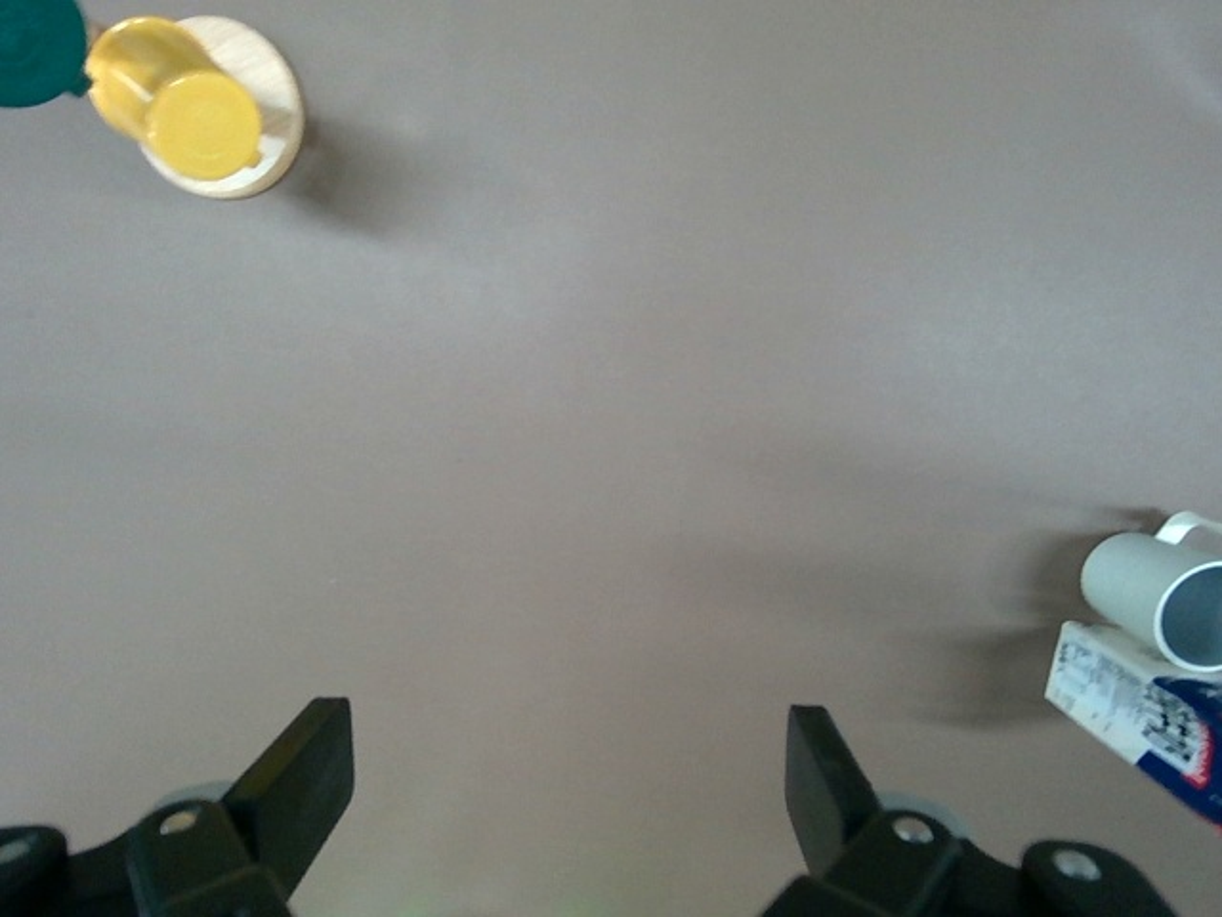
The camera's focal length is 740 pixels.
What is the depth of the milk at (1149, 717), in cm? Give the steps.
True size ≈ 8.0 cm
Opposite edges: (1120, 757), (1183, 671)
Size in pixels = sqrt((1183 - 1120)^2 + (757 - 671)^2) = 107 px
Distance from the camera = focal length * true size / size in pixels = 740 * 8.0 / 107 = 55.3 cm
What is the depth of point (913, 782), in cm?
65.7
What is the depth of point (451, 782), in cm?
66.4
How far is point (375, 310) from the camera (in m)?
0.598
